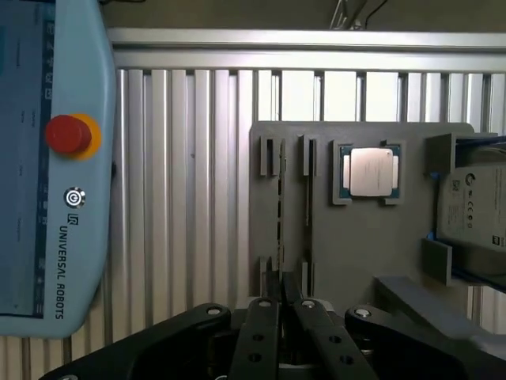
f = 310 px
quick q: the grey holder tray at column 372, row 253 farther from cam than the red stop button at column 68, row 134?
yep

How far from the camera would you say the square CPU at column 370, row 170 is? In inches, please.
roughly 10.7 in

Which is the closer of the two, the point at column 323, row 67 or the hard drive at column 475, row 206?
the hard drive at column 475, row 206

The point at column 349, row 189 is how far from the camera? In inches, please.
roughly 10.9 in

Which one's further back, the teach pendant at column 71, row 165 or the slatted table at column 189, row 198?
the slatted table

